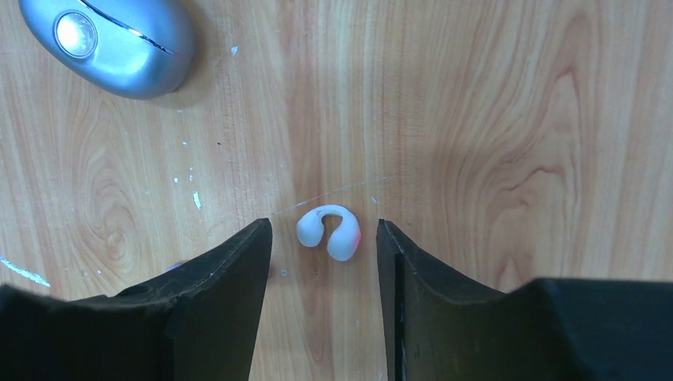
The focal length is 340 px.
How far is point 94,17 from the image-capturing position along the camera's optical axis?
120 millimetres

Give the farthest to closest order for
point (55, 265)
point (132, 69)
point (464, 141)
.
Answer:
point (55, 265), point (464, 141), point (132, 69)

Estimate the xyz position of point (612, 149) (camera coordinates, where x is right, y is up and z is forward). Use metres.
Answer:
(0.118, 0.016, 0.142)

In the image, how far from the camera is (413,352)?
68 mm

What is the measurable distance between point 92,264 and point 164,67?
0.371 feet

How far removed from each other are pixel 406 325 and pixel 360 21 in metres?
0.118

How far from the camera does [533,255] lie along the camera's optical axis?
155 millimetres

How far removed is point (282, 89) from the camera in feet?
0.483

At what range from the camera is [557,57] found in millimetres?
136

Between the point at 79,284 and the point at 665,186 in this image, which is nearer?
the point at 665,186

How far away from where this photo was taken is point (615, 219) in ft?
0.487

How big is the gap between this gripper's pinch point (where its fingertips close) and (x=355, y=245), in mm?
20

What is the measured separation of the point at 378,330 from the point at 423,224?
0.059m

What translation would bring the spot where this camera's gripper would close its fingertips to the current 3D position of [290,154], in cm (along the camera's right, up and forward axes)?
(-1.3, 3.3, 0.4)

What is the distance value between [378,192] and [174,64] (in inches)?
3.88

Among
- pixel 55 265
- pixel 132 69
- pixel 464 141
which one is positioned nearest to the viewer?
pixel 132 69

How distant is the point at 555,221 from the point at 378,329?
0.316 feet

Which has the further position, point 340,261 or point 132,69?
point 340,261

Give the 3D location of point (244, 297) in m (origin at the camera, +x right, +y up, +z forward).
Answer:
(-0.027, -0.033, 0.103)

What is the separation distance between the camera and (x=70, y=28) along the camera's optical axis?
0.397ft

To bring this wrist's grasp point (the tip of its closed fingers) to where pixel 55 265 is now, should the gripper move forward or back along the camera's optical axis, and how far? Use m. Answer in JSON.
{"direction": "forward", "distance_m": 0.026}

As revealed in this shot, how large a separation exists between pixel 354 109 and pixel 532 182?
0.084 meters

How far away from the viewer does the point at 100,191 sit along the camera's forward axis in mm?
164

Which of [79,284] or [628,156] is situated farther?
[79,284]

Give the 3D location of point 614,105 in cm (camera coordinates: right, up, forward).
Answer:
(11.6, 3.4, 13.9)

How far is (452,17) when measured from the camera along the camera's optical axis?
136 mm

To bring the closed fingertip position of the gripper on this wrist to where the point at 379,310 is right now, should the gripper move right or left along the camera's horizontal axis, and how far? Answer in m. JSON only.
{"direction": "right", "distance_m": 0.029}
